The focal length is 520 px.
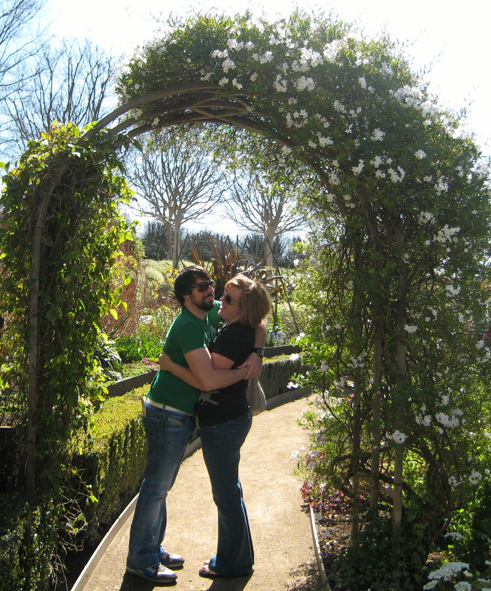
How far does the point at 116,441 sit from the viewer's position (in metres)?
3.66

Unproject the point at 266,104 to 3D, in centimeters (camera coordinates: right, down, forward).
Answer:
(13, -117, 318)

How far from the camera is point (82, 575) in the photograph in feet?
9.26

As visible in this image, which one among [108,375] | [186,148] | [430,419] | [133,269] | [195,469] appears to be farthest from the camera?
[133,269]

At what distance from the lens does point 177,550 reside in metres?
3.42

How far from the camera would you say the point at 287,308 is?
14.6m

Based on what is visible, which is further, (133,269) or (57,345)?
(133,269)

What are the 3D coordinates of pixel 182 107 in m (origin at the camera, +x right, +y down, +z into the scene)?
(-0.42, -1.28, 3.51)

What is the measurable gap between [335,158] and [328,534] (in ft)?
8.11

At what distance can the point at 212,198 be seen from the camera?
74.1ft

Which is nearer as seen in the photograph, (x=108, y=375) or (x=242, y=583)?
(x=242, y=583)

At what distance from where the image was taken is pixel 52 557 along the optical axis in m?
2.89

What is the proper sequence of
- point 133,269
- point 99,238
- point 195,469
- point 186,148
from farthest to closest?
point 133,269, point 195,469, point 186,148, point 99,238

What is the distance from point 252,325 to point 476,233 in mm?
1311

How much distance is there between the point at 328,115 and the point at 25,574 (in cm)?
280

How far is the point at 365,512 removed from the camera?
321 centimetres

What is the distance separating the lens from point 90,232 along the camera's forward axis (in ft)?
10.5

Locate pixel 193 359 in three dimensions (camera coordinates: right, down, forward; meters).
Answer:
(-0.27, 0.33, 2.71)

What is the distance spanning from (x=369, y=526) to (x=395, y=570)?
0.29m

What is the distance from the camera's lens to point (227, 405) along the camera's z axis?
9.32 ft

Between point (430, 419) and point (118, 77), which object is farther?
point (118, 77)

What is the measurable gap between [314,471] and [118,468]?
1403mm

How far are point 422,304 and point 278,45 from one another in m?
1.72
